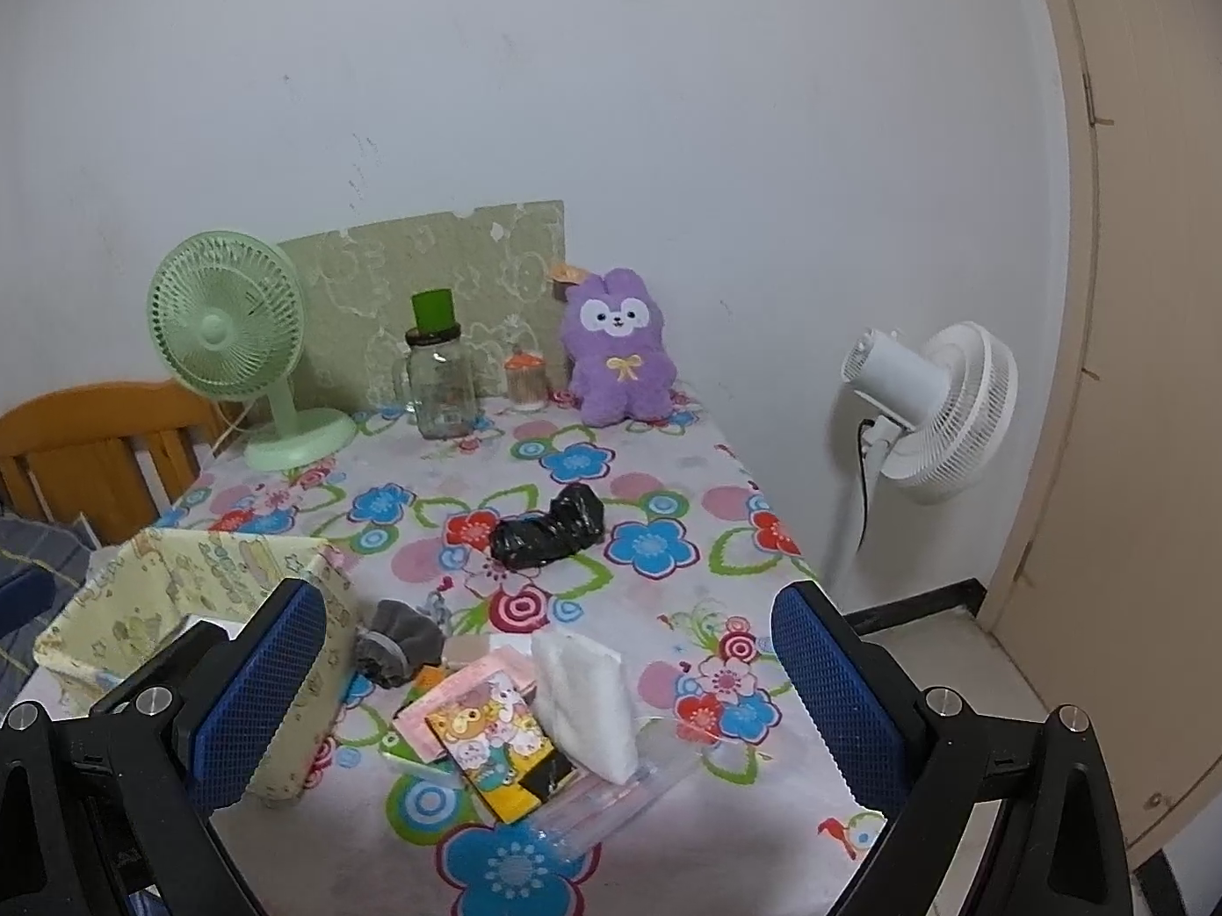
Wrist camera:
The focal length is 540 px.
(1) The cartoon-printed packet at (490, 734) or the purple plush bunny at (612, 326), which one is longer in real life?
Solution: the purple plush bunny
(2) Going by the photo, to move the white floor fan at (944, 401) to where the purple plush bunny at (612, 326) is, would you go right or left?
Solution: left
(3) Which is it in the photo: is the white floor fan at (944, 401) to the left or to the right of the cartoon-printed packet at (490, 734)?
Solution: right
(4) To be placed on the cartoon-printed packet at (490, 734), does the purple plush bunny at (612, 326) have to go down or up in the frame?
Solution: down
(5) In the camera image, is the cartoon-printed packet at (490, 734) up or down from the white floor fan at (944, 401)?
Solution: down
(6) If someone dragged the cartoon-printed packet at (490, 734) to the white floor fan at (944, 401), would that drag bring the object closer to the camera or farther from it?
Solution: farther
